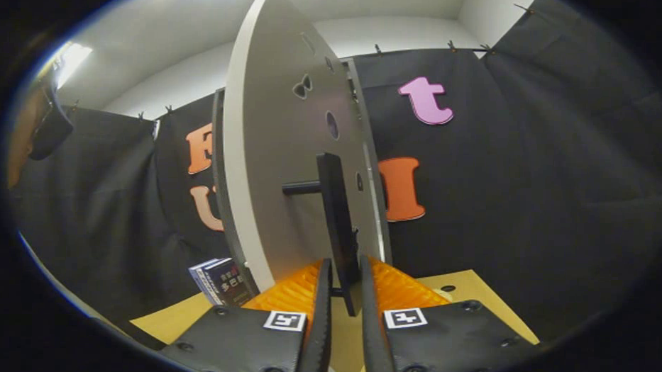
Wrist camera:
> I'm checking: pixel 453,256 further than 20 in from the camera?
Yes.
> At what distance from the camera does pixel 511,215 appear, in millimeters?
Roughly 650 mm from the viewpoint.
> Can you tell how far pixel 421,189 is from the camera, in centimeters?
The camera is 73.1 cm from pixel 421,189.
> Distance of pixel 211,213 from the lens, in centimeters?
Looks like 92.0 cm.
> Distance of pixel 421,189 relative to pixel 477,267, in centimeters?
It comes to 40.2 cm.
